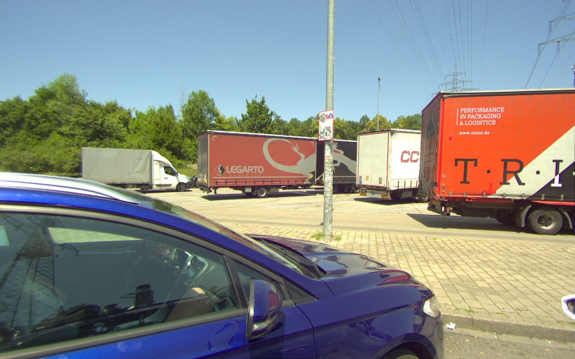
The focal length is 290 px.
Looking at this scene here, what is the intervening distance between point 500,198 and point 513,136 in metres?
2.00

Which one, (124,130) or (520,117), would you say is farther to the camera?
(124,130)

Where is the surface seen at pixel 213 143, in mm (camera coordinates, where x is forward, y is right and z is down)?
(17400, -4516, -2148)

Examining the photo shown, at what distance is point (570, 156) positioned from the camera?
8187 millimetres

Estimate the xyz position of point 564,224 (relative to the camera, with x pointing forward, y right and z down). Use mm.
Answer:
(8627, 8038, 1196)

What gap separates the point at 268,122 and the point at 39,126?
30266 mm

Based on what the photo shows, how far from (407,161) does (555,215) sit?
4.55 m

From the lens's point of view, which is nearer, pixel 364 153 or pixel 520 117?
pixel 520 117

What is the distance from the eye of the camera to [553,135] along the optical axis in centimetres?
833

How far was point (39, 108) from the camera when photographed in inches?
1660

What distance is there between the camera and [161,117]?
37.6 m

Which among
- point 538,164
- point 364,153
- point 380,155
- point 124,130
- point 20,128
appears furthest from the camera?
point 124,130

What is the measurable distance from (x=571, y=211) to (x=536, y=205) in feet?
2.55

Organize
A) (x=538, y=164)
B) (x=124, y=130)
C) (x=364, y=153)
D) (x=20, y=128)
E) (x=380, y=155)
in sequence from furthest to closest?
(x=124, y=130), (x=20, y=128), (x=364, y=153), (x=380, y=155), (x=538, y=164)

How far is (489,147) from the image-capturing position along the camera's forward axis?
8683mm

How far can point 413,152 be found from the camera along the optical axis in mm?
10006

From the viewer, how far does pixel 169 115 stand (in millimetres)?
37363

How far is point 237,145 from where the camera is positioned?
18.2 meters

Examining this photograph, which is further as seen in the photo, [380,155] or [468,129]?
[380,155]

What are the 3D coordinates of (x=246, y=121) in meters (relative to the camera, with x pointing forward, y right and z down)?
(43.88, -6.48, -8.55)

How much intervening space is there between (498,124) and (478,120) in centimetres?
55

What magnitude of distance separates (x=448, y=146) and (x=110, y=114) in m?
42.1

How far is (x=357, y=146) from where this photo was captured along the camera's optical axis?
58.0ft
